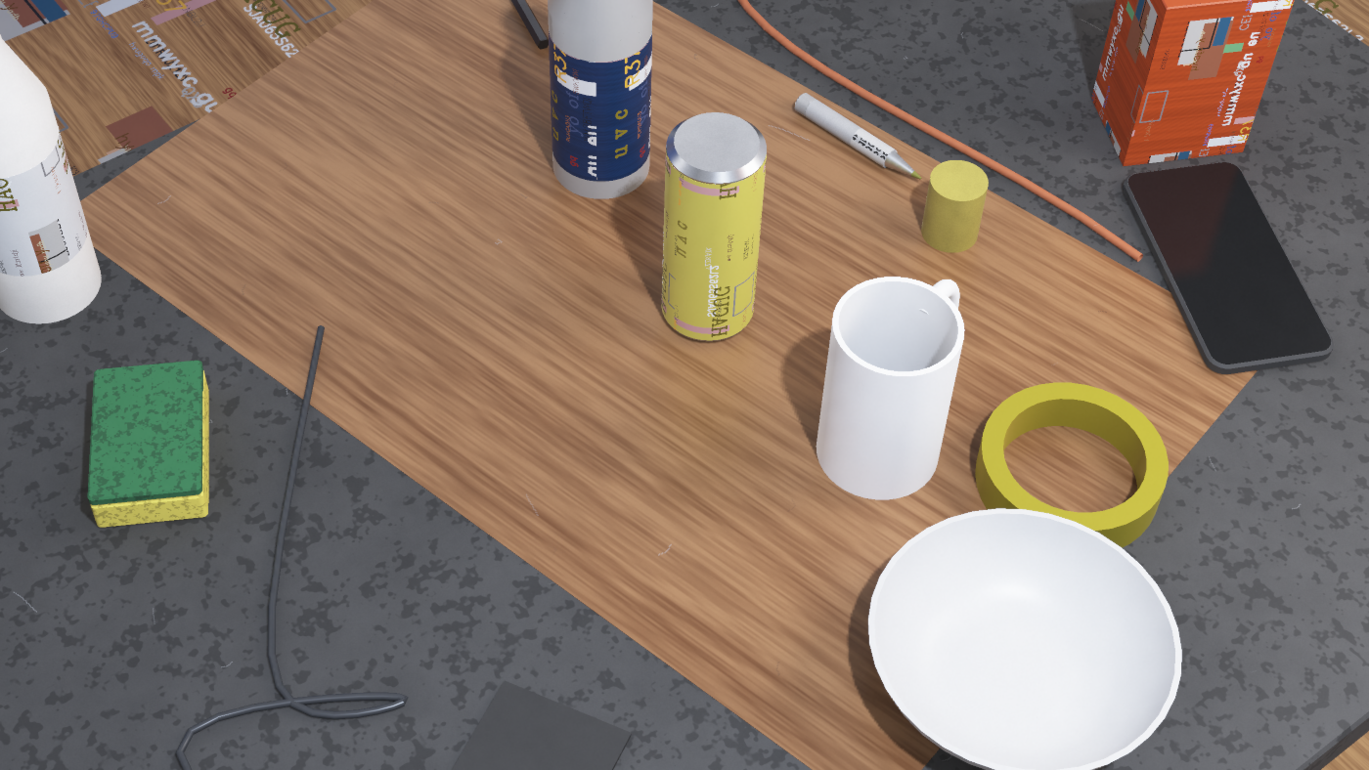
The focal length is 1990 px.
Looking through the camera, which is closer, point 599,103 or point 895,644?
point 895,644

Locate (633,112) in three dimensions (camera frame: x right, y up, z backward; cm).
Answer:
(-3.0, 15.8, -115.7)

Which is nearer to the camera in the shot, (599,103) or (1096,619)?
(1096,619)

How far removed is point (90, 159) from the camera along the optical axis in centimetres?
243.8

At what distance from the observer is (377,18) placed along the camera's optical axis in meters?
1.300

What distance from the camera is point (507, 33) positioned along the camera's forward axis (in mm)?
1294

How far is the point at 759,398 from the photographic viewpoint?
110.7 centimetres

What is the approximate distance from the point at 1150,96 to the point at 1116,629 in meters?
0.355

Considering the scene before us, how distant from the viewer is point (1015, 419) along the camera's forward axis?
107.5cm

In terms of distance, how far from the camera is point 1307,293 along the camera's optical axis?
3.803 ft

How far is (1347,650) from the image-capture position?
101.4 centimetres

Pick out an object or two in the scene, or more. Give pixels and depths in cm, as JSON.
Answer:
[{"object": "phone", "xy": [1226, 269], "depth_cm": 116.8}, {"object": "can", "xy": [712, 225], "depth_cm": 105.4}]

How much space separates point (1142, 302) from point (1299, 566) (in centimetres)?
19.2

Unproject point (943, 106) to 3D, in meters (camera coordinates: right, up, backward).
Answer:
(0.164, 0.176, -1.262)

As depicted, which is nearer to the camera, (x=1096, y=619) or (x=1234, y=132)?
(x=1096, y=619)

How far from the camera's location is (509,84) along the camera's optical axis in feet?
4.146

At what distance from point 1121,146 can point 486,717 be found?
54.5 centimetres

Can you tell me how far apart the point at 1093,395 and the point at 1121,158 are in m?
0.214
